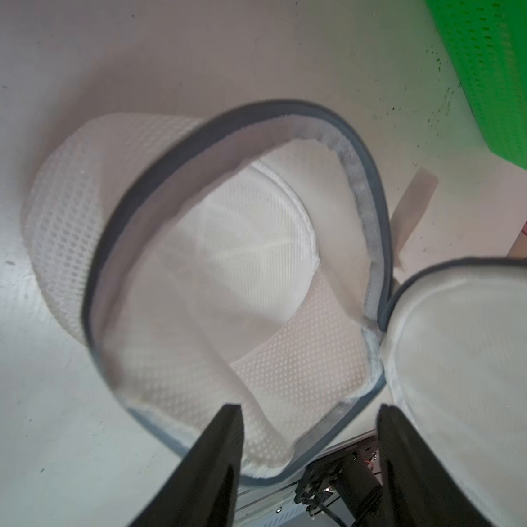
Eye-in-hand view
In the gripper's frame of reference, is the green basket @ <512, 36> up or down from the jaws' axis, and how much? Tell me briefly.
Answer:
Move 114 mm up.
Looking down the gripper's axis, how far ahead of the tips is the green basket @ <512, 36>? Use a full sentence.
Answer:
Projected onto the approach axis, the distance from the fingertips to the green basket @ <512, 36> comes to 145 mm.
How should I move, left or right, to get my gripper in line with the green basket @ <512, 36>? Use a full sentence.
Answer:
The side of the gripper that the green basket @ <512, 36> is on is the right.
